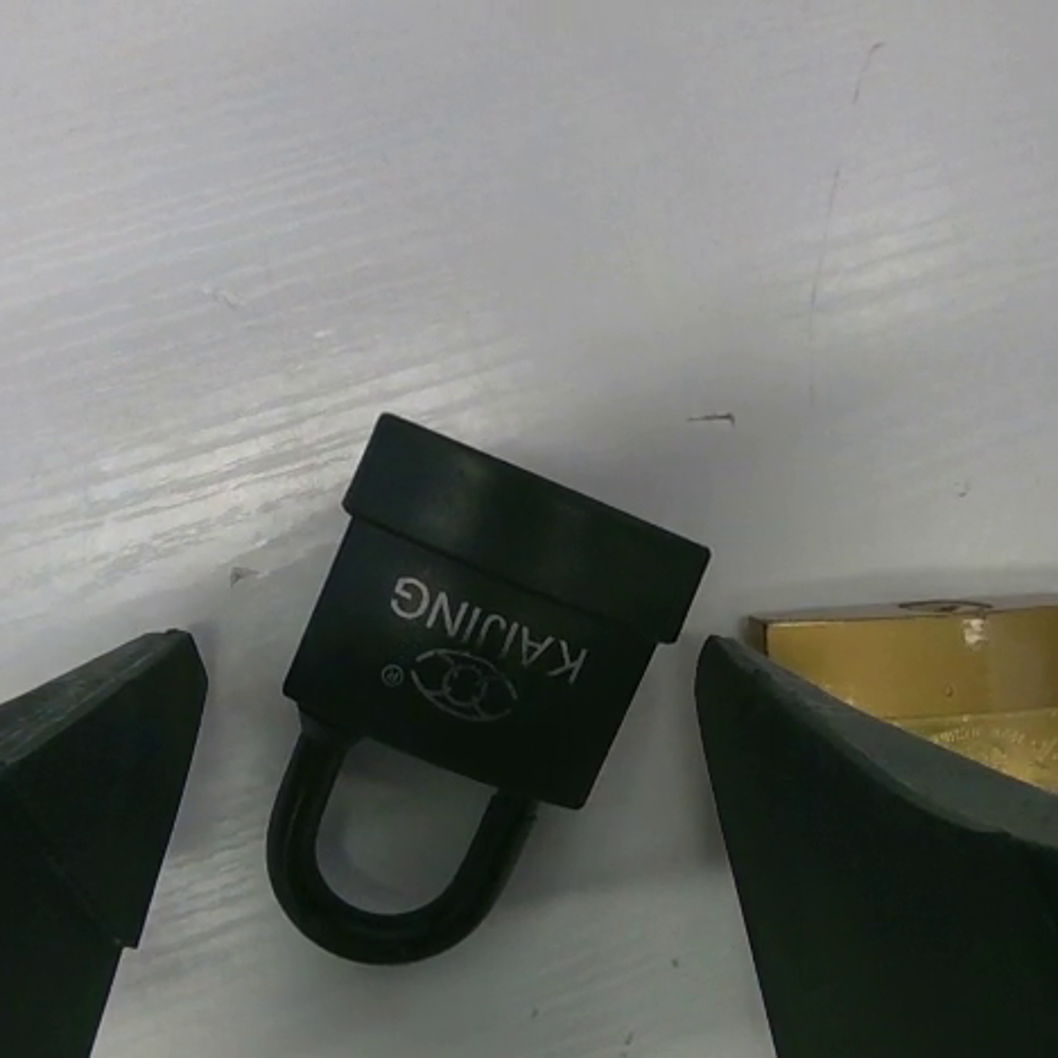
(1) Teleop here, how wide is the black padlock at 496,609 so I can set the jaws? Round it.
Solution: About 5cm
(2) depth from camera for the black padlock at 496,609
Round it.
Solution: About 14cm
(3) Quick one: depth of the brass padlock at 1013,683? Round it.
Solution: About 15cm
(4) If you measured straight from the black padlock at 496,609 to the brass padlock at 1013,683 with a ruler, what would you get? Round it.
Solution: About 9cm
